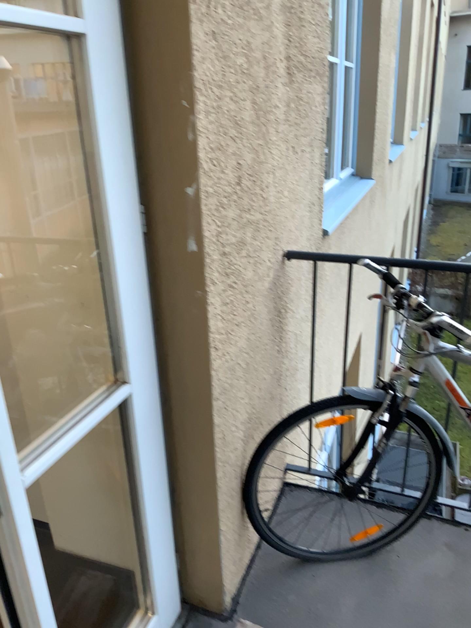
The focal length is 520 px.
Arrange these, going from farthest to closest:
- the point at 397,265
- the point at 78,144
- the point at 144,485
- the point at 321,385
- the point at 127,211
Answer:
the point at 321,385 → the point at 397,265 → the point at 144,485 → the point at 127,211 → the point at 78,144

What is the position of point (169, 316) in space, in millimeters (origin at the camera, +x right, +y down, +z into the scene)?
(-171, 24, 1368)

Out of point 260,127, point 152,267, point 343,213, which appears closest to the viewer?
point 152,267

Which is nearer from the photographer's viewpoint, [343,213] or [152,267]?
[152,267]

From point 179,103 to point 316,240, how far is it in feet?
4.92

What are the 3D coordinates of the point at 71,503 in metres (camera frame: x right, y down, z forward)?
(-0.61, 0.73, 1.94)

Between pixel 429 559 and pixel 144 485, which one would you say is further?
pixel 429 559

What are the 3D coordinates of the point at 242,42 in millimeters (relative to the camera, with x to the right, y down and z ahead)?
(23, -726, 1431)

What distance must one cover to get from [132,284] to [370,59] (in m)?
3.51

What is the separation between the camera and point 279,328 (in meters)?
2.04

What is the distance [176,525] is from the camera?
1.64m

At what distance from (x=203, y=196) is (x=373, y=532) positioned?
1.42 meters

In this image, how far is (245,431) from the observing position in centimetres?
181

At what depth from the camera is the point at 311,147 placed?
7.68ft

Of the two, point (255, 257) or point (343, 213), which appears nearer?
point (255, 257)

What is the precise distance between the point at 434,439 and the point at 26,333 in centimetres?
140

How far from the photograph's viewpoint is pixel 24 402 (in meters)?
1.77

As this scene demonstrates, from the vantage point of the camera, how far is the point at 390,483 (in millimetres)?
2104

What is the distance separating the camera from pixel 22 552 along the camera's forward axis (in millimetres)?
1007

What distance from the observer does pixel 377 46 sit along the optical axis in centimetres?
399

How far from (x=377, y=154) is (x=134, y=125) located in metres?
3.51

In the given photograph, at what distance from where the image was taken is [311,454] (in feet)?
9.46

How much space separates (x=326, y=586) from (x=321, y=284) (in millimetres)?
1810
